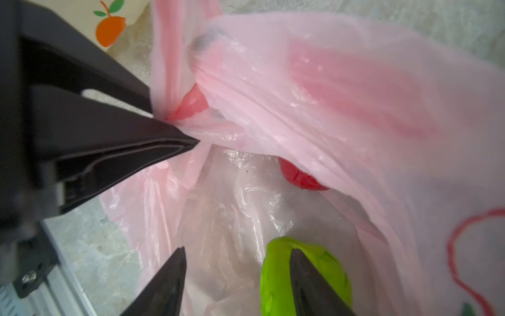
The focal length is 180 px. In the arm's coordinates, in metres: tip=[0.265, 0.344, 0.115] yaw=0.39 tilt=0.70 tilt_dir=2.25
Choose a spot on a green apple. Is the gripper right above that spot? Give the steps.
Green apple: pixel (275, 270)
Going straight down, the gripper lands at: (264, 227)
Error right in the image ≈ 0.013 m
Error up in the image ≈ -0.024 m
Image right, in the arm's axes = (cos(yaw), sin(yaw)) = (cos(0.39), sin(0.39)) = (0.925, 0.380)
Image up, in the arm's axes = (-sin(yaw), cos(yaw)) = (-0.380, 0.925)
Move = error right × image right + error up × image up = 0.013 × (0.925, 0.380) + (-0.024) × (-0.380, 0.925) = (0.021, -0.017) m
Goal = tip + move = (0.265, 0.344) + (0.021, -0.017) = (0.286, 0.327) m
Length of the move = √(0.021² + (-0.017)²) = 0.027 m
Lined up (within 0.02 m)? 0.027 ≥ 0.02, so no
